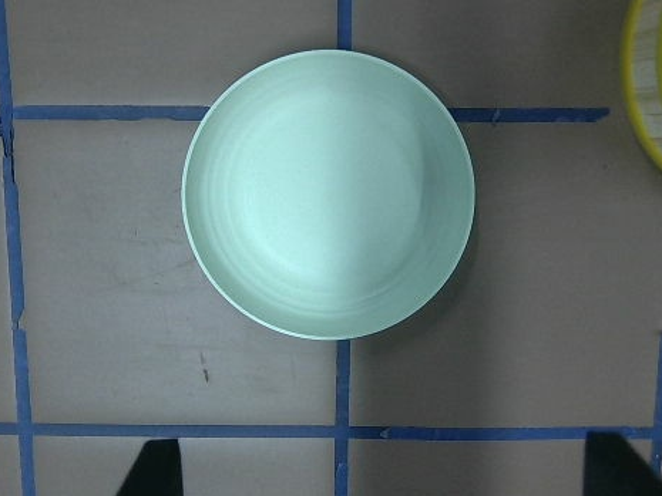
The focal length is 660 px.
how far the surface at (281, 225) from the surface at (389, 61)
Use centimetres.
13.9 cm
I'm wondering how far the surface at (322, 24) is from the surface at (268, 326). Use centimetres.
21.4 cm
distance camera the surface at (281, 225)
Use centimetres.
47.5 cm
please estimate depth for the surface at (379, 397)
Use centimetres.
50.7 cm
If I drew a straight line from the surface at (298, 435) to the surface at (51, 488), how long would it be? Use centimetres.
19.8 cm
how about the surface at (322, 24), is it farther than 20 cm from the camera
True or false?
True
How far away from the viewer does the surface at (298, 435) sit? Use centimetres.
51.2 cm
